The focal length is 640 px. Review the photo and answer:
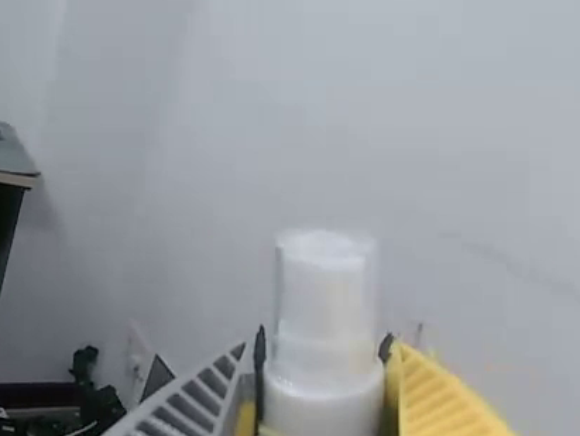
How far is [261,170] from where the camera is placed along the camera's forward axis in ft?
3.402

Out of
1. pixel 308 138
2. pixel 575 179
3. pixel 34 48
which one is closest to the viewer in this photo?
pixel 575 179

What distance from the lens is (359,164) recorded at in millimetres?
872

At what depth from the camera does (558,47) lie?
661mm

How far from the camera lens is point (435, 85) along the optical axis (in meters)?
0.783

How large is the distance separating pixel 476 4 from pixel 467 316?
14.31 inches

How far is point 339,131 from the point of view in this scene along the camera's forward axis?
0.908m

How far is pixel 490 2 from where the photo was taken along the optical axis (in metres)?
0.731

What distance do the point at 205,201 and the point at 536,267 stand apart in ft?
2.129

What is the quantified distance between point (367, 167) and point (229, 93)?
36.7cm

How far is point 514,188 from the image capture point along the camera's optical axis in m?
0.685

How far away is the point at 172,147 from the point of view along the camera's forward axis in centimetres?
125.2

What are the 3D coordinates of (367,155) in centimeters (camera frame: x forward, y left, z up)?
(86.1, -10.5, 8.4)

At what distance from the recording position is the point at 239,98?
1.100 m

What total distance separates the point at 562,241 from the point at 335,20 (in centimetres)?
47.6

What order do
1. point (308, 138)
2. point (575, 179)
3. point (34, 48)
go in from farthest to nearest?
1. point (34, 48)
2. point (308, 138)
3. point (575, 179)

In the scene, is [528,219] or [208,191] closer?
[528,219]

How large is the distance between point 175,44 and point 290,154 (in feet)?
1.402

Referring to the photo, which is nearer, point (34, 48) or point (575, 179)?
point (575, 179)

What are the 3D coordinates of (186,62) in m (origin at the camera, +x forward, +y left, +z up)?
(1.231, 0.193, 0.292)

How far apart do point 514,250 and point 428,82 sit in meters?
0.243

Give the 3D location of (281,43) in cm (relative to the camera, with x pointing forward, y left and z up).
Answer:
(102.2, 1.3, 27.6)

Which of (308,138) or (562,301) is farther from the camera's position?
(308,138)
